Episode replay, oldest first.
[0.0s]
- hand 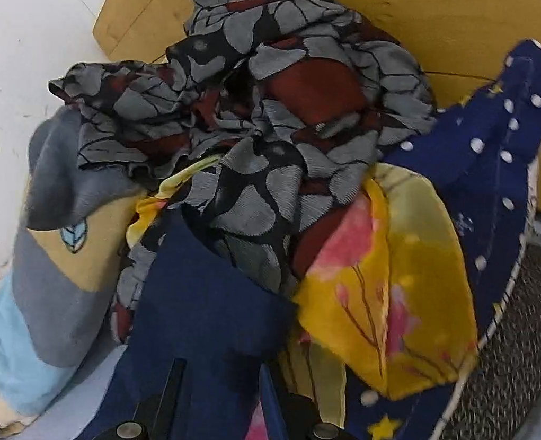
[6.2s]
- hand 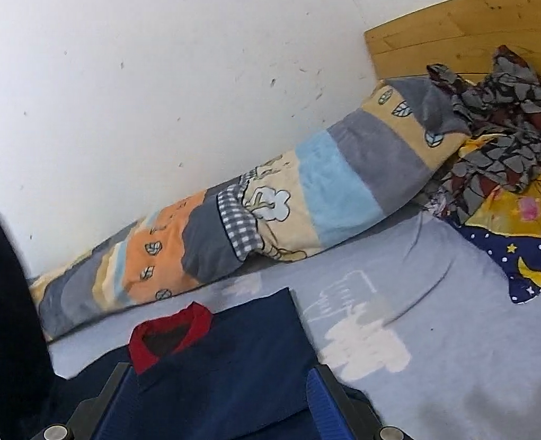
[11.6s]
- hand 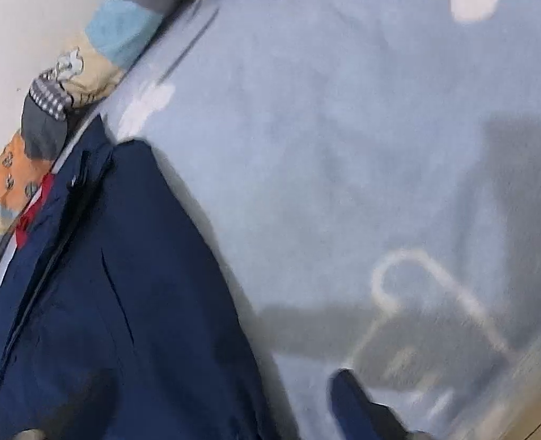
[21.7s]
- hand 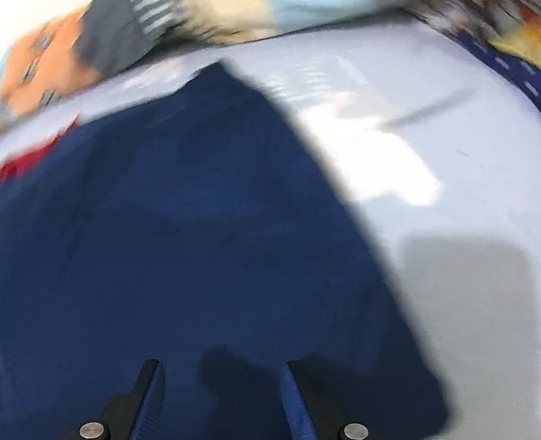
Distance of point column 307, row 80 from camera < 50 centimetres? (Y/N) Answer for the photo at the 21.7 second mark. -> Y.
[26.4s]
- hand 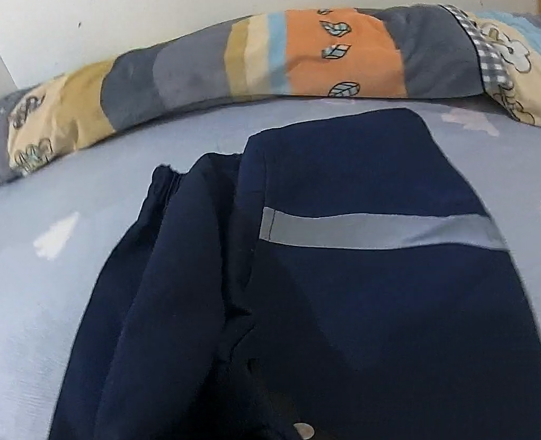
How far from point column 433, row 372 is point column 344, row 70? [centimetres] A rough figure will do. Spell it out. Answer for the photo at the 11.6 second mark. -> Eighteen centimetres.
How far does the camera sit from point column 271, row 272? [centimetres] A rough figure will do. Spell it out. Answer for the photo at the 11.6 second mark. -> Sixteen centimetres.
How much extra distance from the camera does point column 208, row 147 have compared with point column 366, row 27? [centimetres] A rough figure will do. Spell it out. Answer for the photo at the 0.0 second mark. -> Six centimetres.
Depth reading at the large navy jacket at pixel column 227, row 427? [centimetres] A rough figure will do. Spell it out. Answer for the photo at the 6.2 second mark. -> Thirty-two centimetres.
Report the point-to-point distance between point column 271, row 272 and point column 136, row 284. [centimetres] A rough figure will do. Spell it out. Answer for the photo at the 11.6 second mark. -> Eleven centimetres.
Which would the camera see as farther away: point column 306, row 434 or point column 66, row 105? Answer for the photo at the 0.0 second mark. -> Point column 66, row 105.
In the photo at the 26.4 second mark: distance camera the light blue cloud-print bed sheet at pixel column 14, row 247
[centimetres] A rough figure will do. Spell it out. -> Thirty-six centimetres.
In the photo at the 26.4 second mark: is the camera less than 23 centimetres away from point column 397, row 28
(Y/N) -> N.
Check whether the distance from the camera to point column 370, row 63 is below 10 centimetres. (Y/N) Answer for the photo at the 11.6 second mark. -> N.
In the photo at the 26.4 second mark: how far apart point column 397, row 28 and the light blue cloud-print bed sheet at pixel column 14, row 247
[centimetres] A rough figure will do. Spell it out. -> Sixty-five centimetres.
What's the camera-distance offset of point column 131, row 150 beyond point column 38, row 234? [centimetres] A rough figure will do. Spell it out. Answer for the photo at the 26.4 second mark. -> Twelve centimetres.
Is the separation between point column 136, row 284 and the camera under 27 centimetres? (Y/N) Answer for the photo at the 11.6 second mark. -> Y.
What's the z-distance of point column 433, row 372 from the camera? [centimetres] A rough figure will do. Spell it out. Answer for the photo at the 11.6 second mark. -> Ten centimetres.
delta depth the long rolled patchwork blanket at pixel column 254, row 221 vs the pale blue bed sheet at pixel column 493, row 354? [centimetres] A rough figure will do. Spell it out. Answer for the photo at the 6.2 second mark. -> Thirty-six centimetres.
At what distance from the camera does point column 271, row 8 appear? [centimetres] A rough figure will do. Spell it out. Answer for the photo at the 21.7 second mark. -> Thirty-seven centimetres.
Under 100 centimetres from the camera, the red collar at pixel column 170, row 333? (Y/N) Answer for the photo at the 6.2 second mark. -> Y.
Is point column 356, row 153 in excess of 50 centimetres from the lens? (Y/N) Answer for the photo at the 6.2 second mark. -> Y.
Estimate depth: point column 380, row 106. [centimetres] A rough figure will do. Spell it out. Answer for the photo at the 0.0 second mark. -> Twenty-one centimetres.
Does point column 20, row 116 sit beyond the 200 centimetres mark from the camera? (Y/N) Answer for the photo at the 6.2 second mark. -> N.
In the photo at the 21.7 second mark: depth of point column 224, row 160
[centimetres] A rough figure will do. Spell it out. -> Twenty-one centimetres.
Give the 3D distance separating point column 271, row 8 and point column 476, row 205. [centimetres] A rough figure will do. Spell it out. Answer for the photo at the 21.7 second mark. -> Thirty-five centimetres.
